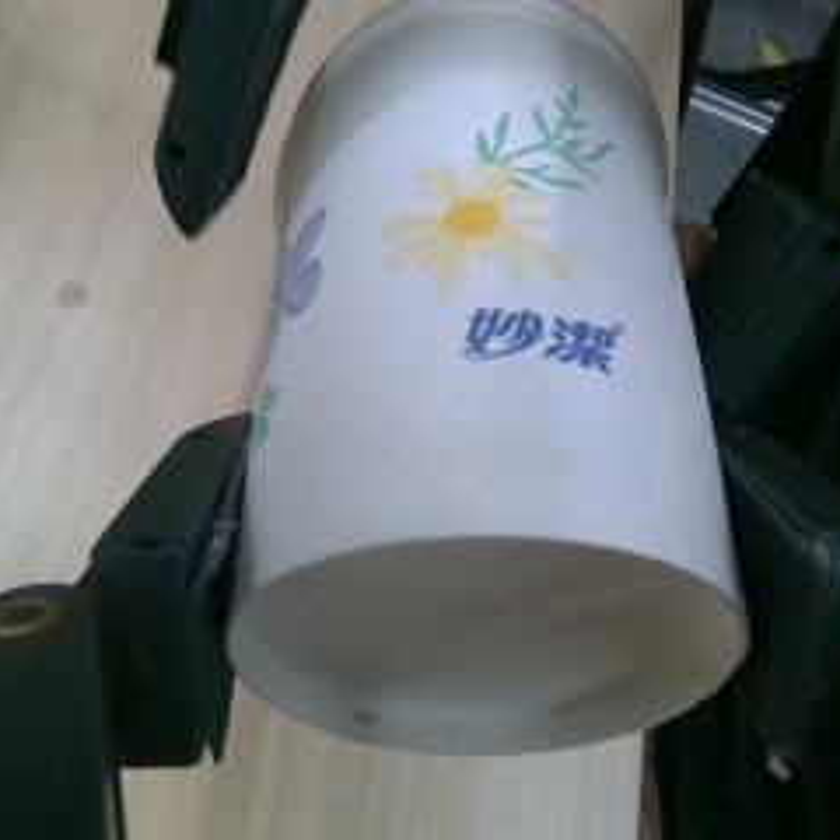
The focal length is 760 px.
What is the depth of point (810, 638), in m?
0.063
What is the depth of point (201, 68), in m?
0.093
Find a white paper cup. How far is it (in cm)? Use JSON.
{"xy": [484, 610], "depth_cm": 6.6}
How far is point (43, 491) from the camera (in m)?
0.153
